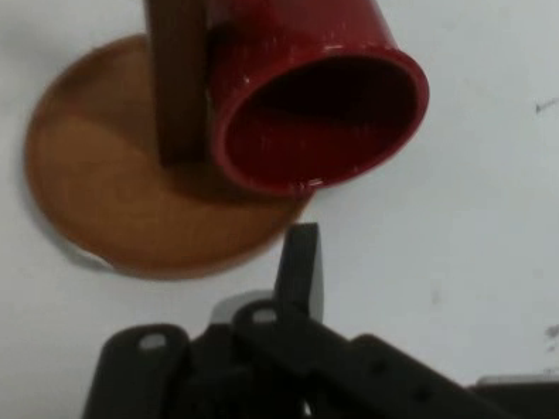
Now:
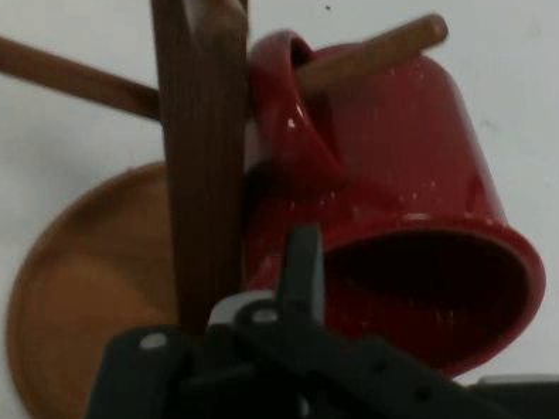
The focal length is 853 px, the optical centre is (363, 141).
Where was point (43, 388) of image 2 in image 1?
[64, 213]
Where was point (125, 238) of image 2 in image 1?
[104, 100]
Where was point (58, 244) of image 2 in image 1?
[53, 108]
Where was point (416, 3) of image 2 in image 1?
out of view
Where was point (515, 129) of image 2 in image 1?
out of view
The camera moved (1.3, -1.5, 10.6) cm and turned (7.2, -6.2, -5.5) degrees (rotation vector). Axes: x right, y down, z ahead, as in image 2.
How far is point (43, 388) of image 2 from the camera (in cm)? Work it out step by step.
Match in image 1: (64, 213)
Lens distortion: small
With the camera's turn undone = (64, 213) rotated by (-7.2, 6.2, 5.5) degrees = (150, 294)
Disparity in x = 150 − 43 = 107 px
Pixels from centre = 150 − 363 = -213 px
Depth = (focal length × move right − pixels from centre × move ahead) ÷ disparity = (853 × 1.3 − (-213) × 10.6) ÷ 107 = (1108.9 − (-2257.8)) ÷ 107 = 3366.7 ÷ 107 = 31.5 cm
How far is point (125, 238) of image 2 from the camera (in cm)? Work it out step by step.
Match in image 1: (104, 100)
Lens distortion: small
With the camera's turn undone = (104, 100) rotated by (-7.2, 6.2, 5.5) degrees = (202, 187)
Disparity in x = 202 − 125 = 77 px
Pixels from centre = 202 − 363 = -161 px
Depth = (focal length × move right − pixels from centre × move ahead) ÷ disparity = (853 × 1.3 − (-161) × 10.6) ÷ 77 = (1108.9 − (-1706.6)) ÷ 77 = 2815.5 ÷ 77 = 36.6 cm
